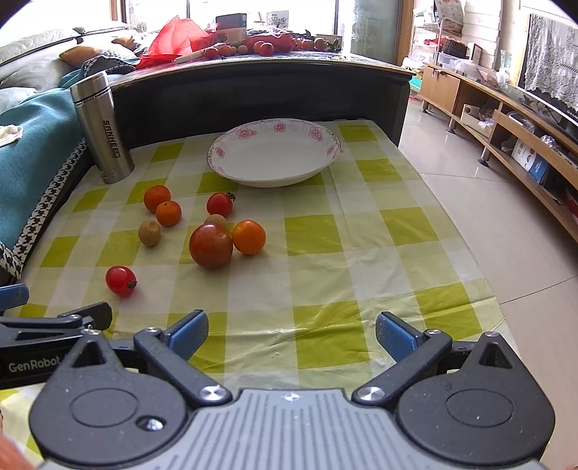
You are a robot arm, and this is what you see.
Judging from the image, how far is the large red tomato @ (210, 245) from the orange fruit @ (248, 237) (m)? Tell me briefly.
Approximately 0.036 meters.
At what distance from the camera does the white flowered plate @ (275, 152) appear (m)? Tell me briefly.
It's about 0.376 meters away.
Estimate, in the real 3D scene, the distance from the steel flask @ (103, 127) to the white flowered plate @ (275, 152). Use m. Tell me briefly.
Approximately 0.270 meters.
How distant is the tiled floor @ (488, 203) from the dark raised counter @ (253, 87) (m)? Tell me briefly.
It's about 0.942 meters.
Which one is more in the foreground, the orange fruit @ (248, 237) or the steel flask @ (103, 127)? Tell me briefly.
The orange fruit is closer to the camera.
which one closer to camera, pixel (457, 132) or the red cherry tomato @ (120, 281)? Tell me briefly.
The red cherry tomato @ (120, 281), it seems.
